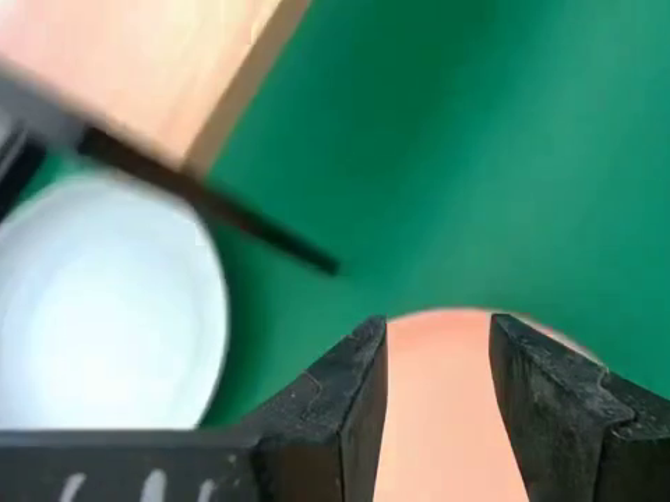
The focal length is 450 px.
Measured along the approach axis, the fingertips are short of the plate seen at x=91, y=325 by 17.9 centimeters.
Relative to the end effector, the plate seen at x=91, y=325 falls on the left.
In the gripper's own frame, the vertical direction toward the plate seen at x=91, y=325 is down.
